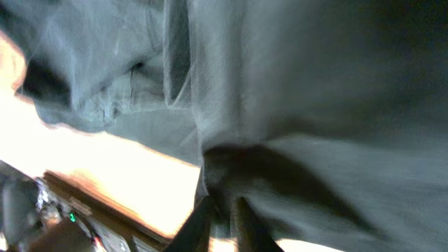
How far must the end effector move forward until its tips are level with the garment located at <301, 81>?
Options: 1.5cm | 4.9cm | 2.7cm
=> 2.7cm
Relative to my fingertips, how far to the side is the garment located at <301, 81>?
Options: 3.5cm right | 3.5cm left
=> 3.5cm right
Vertically, in the tool's frame, how far is it from the tool tip's line to the garment located at <301, 81>?
Options: 4.7cm up | 4.7cm down
=> 4.7cm up
